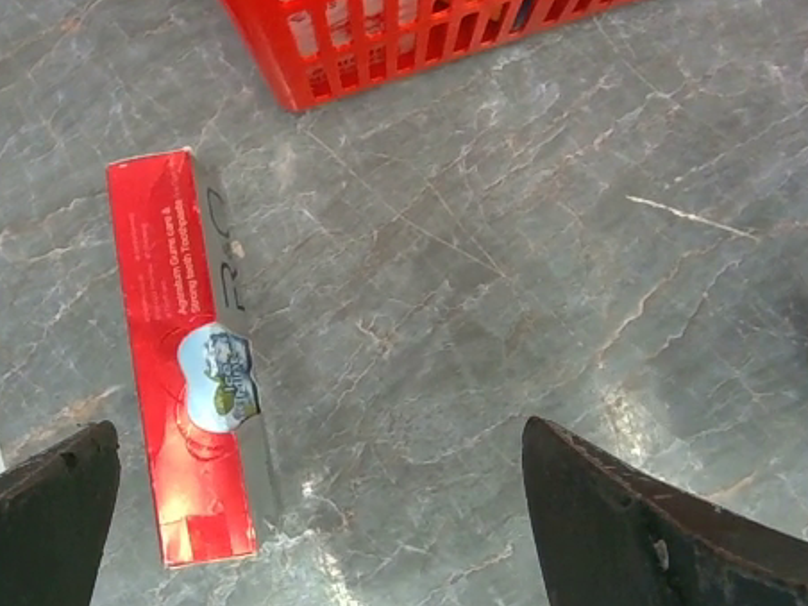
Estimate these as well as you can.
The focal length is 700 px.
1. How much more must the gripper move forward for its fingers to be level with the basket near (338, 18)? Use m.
Around 0.201 meters forward.
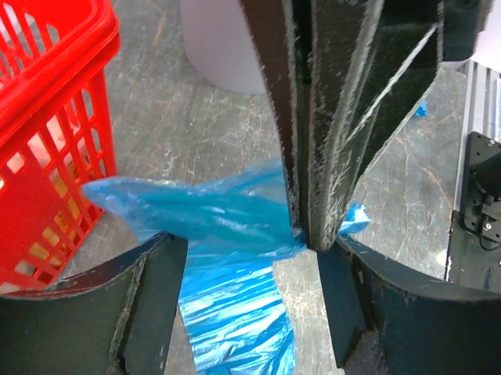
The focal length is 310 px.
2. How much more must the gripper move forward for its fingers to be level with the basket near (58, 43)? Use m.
Around 0.078 meters forward.
